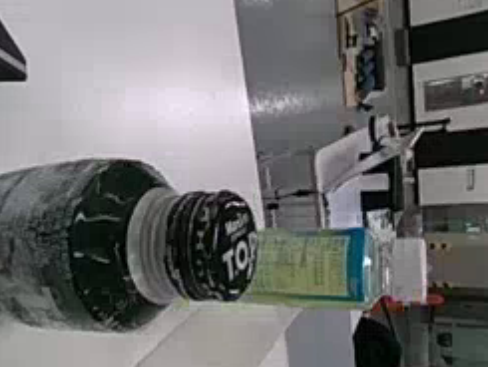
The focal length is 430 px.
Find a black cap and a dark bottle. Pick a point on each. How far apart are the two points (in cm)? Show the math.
Black cap: at (212, 240), depth ≈ 13.5 cm
Dark bottle: at (68, 244), depth ≈ 13.8 cm
Gap in the image plane ≈ 4.6 cm
Depth gap = 13.8 - 13.5 = 0.3 cm
Straight-line distance = √(gap in the image plane² + depth gap²) = √(4.6² + 0.3²) = 4.6 cm
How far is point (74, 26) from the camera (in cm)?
25.6
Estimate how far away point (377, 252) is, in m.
0.277
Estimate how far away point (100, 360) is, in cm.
26.8
